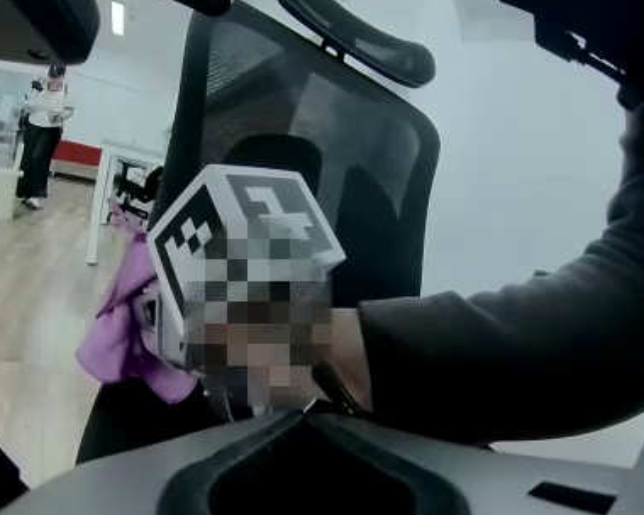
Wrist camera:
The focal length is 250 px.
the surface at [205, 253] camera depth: 0.114 m
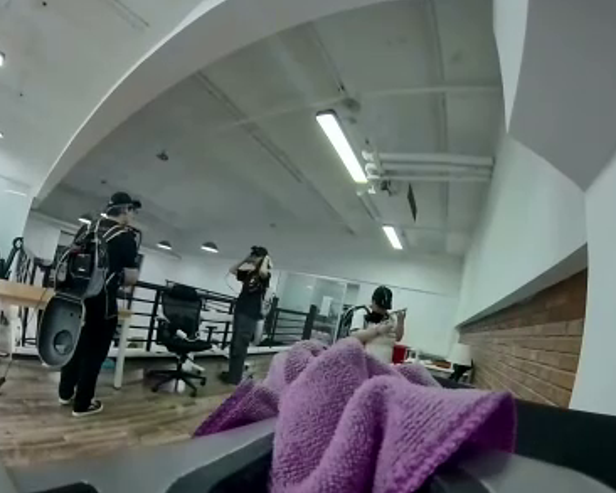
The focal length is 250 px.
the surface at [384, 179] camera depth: 2.890 m
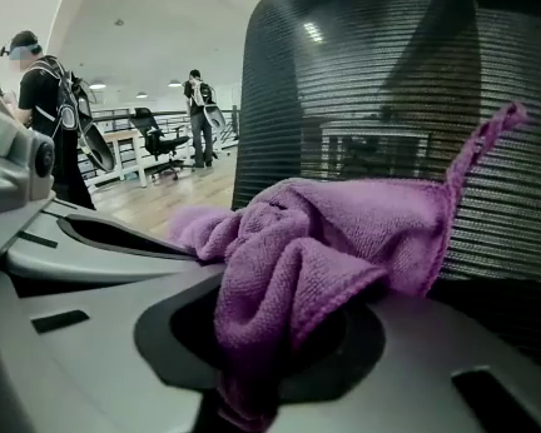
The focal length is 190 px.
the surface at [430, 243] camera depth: 0.082 m
